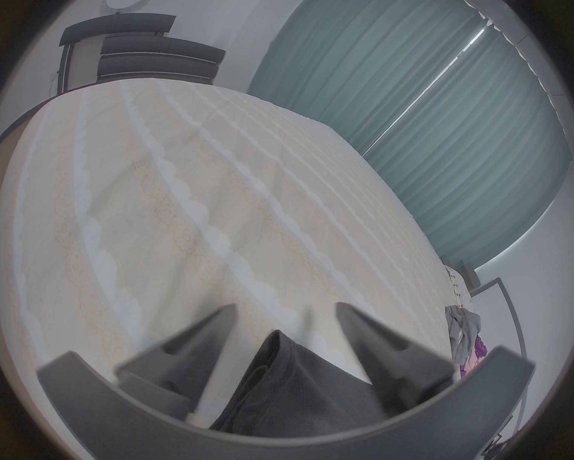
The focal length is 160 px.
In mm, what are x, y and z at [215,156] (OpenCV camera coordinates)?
(-83, -86, 161)

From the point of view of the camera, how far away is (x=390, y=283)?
0.221 metres

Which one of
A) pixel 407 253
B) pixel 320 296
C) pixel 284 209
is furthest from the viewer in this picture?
pixel 407 253

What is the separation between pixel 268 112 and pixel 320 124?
1.988 feet

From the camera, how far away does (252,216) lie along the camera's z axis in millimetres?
143

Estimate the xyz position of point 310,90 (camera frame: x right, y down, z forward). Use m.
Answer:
(0.235, -1.389, 1.213)

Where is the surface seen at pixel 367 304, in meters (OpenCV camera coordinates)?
(0.097, 0.090, 0.163)

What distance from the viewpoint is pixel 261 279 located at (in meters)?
0.116

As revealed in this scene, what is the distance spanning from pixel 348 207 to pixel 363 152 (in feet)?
4.235

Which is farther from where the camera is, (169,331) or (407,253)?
(407,253)

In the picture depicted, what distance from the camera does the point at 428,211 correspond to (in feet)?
3.622

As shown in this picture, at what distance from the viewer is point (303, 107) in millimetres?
1327

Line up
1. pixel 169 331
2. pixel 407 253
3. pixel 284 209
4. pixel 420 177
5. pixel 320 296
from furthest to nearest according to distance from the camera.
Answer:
pixel 420 177
pixel 407 253
pixel 284 209
pixel 320 296
pixel 169 331

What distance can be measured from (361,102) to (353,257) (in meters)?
1.538

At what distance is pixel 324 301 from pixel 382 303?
0.113m

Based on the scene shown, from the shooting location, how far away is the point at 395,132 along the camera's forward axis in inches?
39.56

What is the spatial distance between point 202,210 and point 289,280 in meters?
0.093

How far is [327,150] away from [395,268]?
1.272ft

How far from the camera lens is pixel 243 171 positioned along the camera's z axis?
0.171 m

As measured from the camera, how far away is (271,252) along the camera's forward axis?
133 mm

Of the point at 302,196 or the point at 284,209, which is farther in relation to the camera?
the point at 302,196

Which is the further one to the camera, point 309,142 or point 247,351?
point 309,142

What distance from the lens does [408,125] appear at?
922mm
